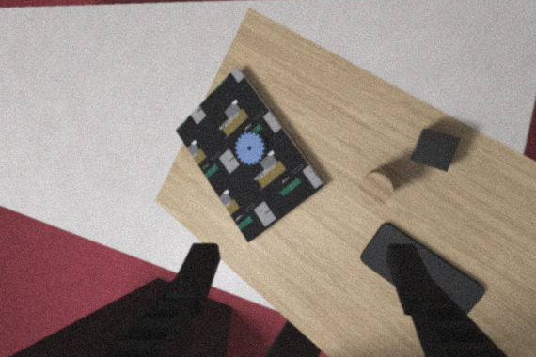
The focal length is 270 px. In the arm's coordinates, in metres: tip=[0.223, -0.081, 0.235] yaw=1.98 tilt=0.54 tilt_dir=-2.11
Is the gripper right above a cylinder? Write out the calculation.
Cylinder: at (376, 187)
Where the gripper would land: (369, 180)
Error right in the picture ≈ 0.009 m
Error up in the picture ≈ -0.008 m
Picture right, in the arm's axes = (cos(yaw), sin(yaw)) = (cos(1.98), sin(1.98)) = (-0.398, 0.917)
Picture up, in the arm's axes = (-sin(yaw), cos(yaw)) = (-0.917, -0.398)
Move = error right * picture right + error up * picture up = 0.009 * (-0.398, 0.917) + (-0.008) * (-0.917, -0.398) = (0.004, 0.011) m
New position = tip + move = (0.223, -0.081) + (0.004, 0.011) = (0.227, -0.070) m
Length of the move = sqrt(0.004^2 + 0.011^2) = 0.012 m
Lined up (within 0.02 m)? 0.012 < 0.02, so yes
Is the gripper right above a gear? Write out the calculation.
Gear: at (246, 147)
Where the gripper would land: (369, 180)
Error right in the picture ≈ -0.195 m
Error up in the picture ≈ 0.042 m
Picture right, in the arm's axes = (cos(yaw), sin(yaw)) = (cos(1.98), sin(1.98)) = (-0.398, 0.917)
Picture up, in the arm's axes = (-sin(yaw), cos(yaw)) = (-0.917, -0.398)
Move = error right * picture right + error up * picture up = -0.195 * (-0.398, 0.917) + 0.042 * (-0.917, -0.398) = (0.039, -0.196) m
New position = tip + move = (0.223, -0.081) + (0.039, -0.196) = (0.262, -0.277) m
Length of the move = sqrt(0.039^2 + (-0.196)^2) = 0.200 m
Lined up (within 0.02 m)? 0.200 >= 0.02, so no
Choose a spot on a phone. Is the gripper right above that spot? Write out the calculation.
Phone: at (433, 262)
Where the gripper would land: (369, 180)
Error right in the picture ≈ 0.079 m
Error up in the picture ≈ -0.114 m
Picture right, in the arm's axes = (cos(yaw), sin(yaw)) = (cos(1.98), sin(1.98)) = (-0.398, 0.917)
Picture up, in the arm's axes = (-sin(yaw), cos(yaw)) = (-0.917, -0.398)
Move = error right * picture right + error up * picture up = 0.079 * (-0.398, 0.917) + (-0.114) * (-0.917, -0.398) = (0.073, 0.118) m
New position = tip + move = (0.223, -0.081) + (0.073, 0.118) = (0.296, 0.037) m
Length of the move = sqrt(0.073^2 + 0.118^2) = 0.139 m
Lined up (within 0.02 m)? 0.139 >= 0.02, so no
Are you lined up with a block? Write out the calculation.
Block: at (434, 149)
Where the gripper would land: (369, 180)
Error right in the picture ≈ 0.074 m
Error up in the picture ≈ 0.038 m
Picture right, in the arm's axes = (cos(yaw), sin(yaw)) = (cos(1.98), sin(1.98)) = (-0.398, 0.917)
Picture up, in the arm's axes = (-sin(yaw), cos(yaw)) = (-0.917, -0.398)
Move = error right * picture right + error up * picture up = 0.074 * (-0.398, 0.917) + 0.038 * (-0.917, -0.398) = (-0.064, 0.053) m
New position = tip + move = (0.223, -0.081) + (-0.064, 0.053) = (0.159, -0.028) m
Length of the move = sqrt((-0.064)^2 + 0.053^2) = 0.083 m
Lined up (within 0.02 m)? 0.083 >= 0.02, so no
